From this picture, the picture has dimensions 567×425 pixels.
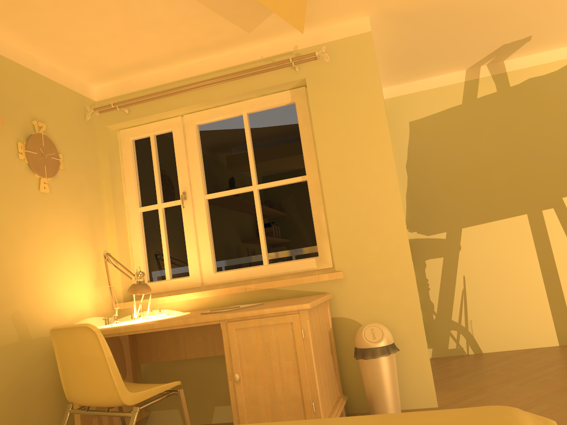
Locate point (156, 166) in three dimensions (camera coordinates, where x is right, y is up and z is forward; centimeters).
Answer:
(-91, 33, 355)

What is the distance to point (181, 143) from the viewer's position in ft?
11.5

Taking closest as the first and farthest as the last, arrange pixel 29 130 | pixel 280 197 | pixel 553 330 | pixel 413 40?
pixel 29 130, pixel 280 197, pixel 413 40, pixel 553 330

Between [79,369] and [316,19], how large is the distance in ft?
7.76

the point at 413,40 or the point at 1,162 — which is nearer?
the point at 1,162

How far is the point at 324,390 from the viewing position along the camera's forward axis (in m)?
2.51

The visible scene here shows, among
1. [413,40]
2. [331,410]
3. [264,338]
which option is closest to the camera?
[264,338]

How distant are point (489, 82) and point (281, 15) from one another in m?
2.51

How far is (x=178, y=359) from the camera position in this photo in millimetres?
3153

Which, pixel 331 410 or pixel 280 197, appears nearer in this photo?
pixel 331 410

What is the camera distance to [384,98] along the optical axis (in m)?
4.44

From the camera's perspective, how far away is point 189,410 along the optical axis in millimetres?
3181

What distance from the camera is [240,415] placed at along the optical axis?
2384mm

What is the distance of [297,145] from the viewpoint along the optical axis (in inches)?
130

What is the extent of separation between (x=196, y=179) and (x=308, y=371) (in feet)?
5.44

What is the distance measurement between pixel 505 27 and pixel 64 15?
9.65 feet

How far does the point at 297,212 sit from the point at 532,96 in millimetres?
2382

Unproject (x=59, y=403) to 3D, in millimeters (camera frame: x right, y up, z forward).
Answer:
(-1240, -1056, 2718)

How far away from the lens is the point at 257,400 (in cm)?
238

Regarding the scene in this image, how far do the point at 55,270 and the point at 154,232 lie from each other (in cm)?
80

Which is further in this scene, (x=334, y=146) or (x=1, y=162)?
(x=334, y=146)

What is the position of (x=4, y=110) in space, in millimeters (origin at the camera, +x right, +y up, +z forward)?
(-1530, 558, 2694)

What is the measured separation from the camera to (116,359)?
3.00 meters
